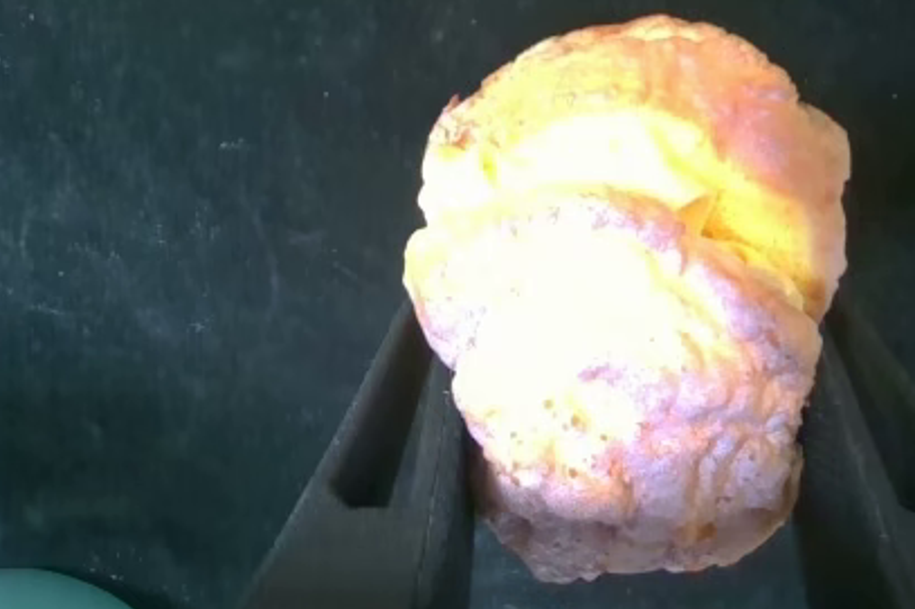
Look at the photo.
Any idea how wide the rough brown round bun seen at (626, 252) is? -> 5.2 cm
